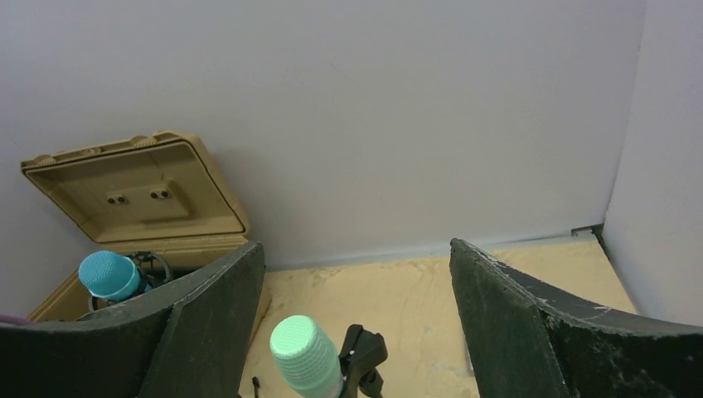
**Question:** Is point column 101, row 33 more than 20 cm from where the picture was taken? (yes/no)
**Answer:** yes

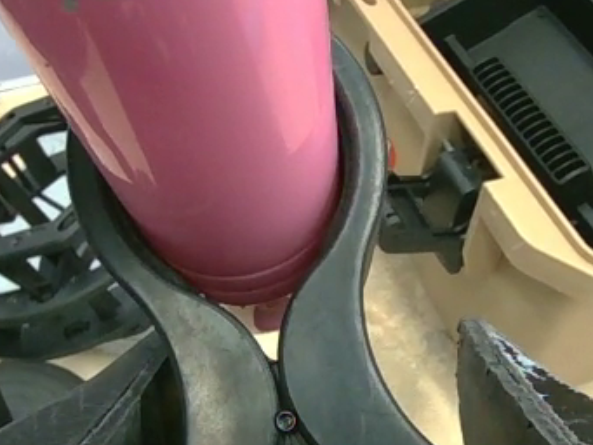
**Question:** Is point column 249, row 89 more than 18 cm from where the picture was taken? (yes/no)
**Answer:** no

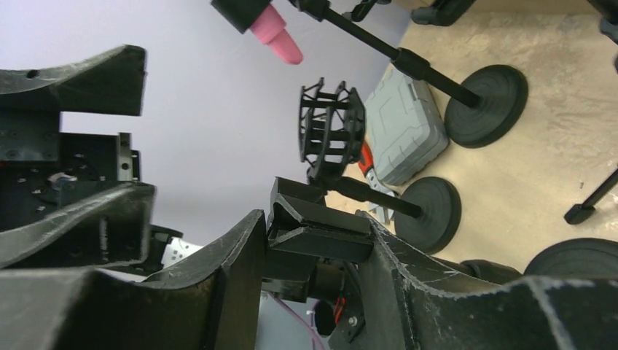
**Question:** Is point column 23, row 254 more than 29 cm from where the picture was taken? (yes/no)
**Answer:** no

